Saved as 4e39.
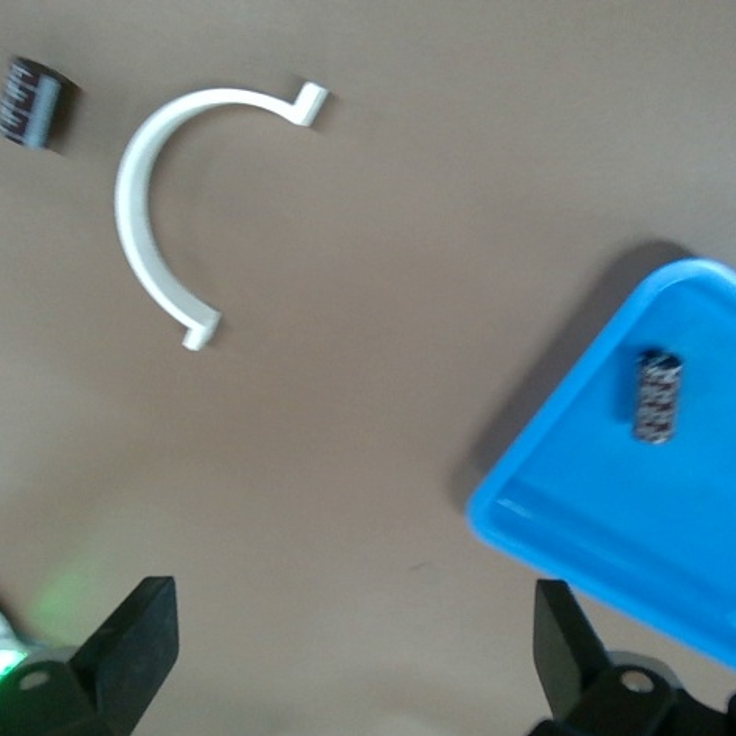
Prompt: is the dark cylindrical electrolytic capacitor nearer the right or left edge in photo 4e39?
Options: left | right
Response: right

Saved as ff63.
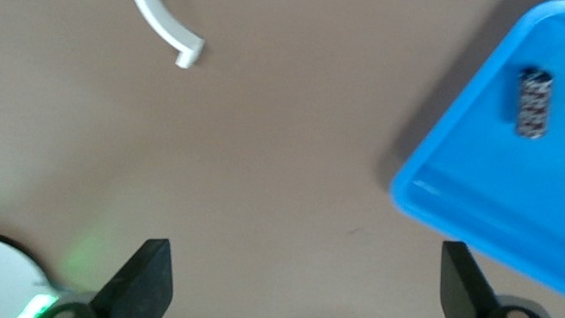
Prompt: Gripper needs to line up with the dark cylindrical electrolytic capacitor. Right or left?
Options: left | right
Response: right

